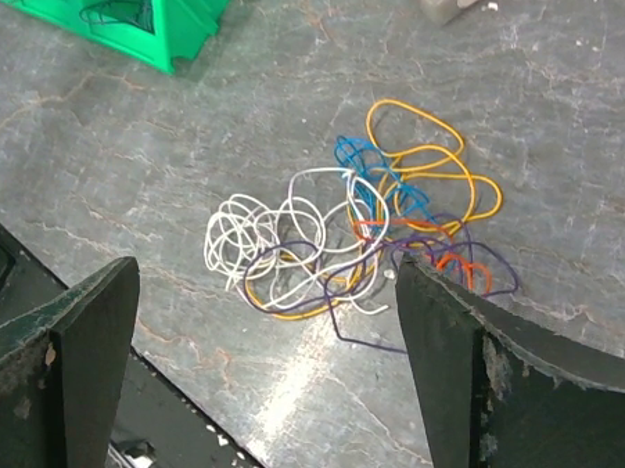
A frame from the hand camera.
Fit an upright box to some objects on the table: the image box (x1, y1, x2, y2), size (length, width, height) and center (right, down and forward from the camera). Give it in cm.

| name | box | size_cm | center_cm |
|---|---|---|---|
| white cord | [204, 168, 389, 314] | [14.5, 10.1, 2.0] | [-1.6, 0.2, 38.0] |

